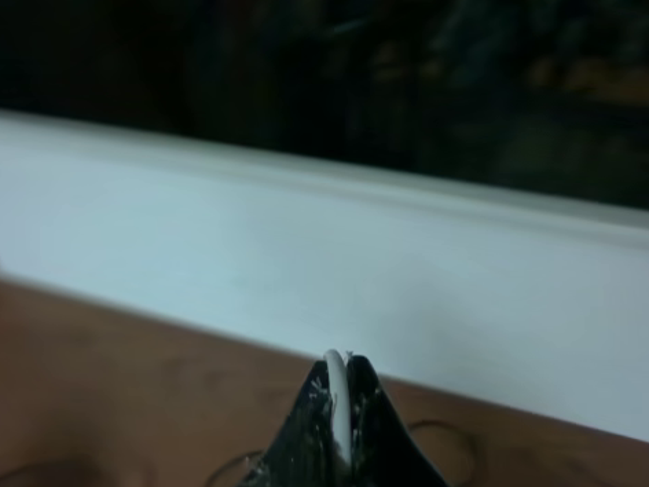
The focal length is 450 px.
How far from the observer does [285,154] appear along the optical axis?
2.270ft

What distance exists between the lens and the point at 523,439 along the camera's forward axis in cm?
71.8

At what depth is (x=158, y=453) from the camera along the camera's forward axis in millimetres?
704

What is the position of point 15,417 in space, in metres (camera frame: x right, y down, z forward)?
(-0.523, 0.295, 0.758)

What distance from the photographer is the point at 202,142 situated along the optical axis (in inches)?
28.58

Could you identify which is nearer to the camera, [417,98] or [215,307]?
[417,98]

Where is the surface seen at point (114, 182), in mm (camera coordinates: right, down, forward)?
(-361, -106, 771)

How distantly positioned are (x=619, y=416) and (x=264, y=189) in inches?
26.28

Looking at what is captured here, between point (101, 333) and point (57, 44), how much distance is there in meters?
0.54

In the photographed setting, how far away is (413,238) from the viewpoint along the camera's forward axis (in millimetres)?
647

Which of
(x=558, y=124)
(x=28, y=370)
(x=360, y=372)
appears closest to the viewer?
(x=360, y=372)

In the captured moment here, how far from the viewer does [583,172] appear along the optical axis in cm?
55.5

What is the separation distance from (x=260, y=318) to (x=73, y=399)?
13.92 inches

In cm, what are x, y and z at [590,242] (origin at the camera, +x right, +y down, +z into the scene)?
(34.3, -0.1, 56.6)

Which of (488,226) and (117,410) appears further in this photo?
(117,410)

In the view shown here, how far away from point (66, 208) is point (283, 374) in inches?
20.38

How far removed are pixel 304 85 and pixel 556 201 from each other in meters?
0.37

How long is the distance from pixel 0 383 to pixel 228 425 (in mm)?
442

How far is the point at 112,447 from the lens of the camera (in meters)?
0.71

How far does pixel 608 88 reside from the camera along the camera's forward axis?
1.636ft

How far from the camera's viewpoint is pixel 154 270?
2.826 feet

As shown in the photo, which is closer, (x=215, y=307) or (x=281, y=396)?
(x=281, y=396)

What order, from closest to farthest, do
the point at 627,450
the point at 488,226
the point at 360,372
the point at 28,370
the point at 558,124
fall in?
the point at 360,372, the point at 558,124, the point at 488,226, the point at 627,450, the point at 28,370
